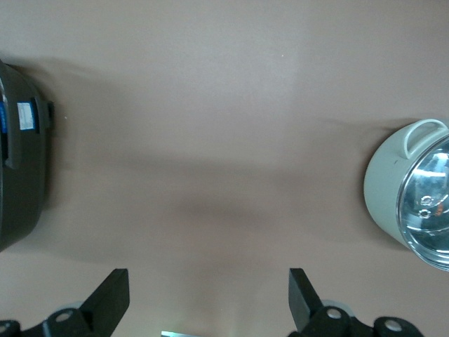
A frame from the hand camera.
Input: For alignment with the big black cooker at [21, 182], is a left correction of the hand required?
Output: Yes
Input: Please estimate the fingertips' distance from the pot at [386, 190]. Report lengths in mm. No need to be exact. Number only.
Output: 412
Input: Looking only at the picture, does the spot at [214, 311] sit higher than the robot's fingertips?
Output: No
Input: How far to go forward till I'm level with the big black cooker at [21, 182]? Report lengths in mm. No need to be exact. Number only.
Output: 294
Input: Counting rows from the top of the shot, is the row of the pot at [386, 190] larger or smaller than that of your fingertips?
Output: Smaller
